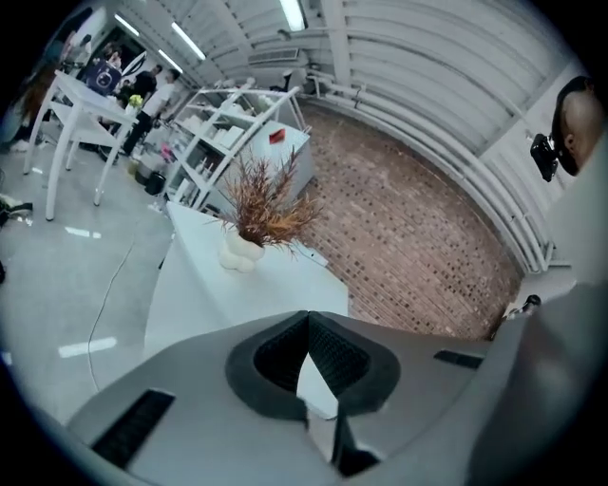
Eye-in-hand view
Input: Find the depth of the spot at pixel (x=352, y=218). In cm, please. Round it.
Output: 156
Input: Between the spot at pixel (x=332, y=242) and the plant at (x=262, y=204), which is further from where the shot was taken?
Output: spot at pixel (x=332, y=242)
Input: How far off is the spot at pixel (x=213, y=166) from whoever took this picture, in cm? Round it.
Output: 147
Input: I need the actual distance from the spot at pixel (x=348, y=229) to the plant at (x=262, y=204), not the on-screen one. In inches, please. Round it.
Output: 55
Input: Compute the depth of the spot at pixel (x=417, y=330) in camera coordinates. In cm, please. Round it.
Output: 125
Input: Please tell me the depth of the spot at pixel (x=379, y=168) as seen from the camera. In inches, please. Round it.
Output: 60
